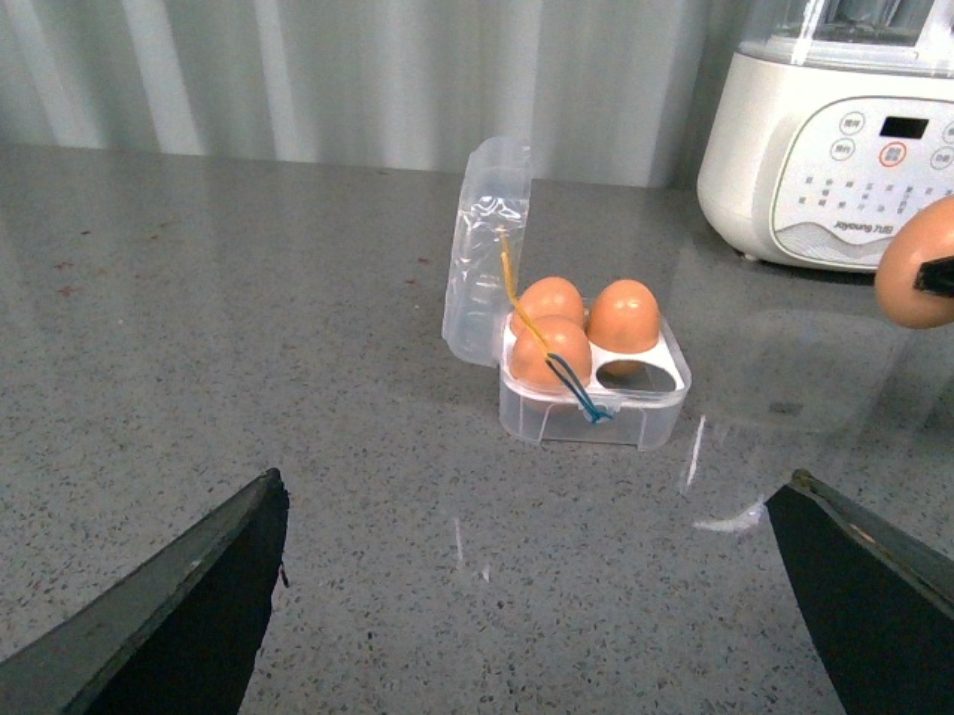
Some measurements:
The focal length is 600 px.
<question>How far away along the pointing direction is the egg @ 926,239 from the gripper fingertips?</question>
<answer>about 17.7 centimetres</answer>
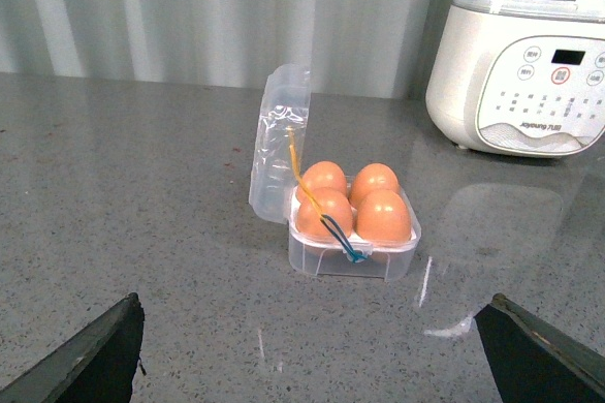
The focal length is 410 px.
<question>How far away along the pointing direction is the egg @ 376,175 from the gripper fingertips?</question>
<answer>about 23.4 centimetres</answer>
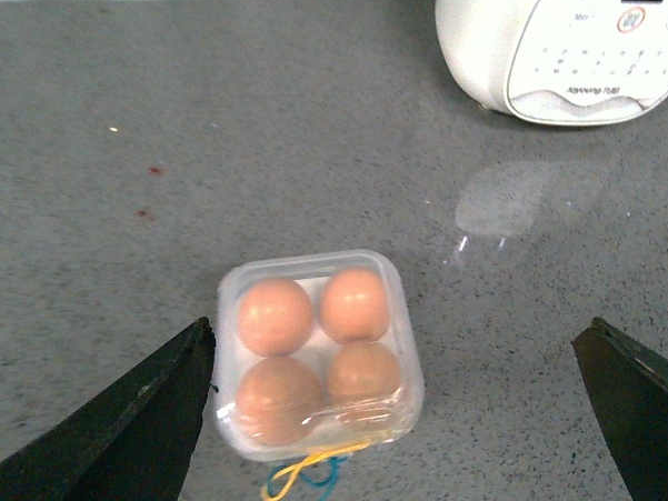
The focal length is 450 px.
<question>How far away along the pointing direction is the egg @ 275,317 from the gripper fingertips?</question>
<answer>about 9.6 centimetres</answer>
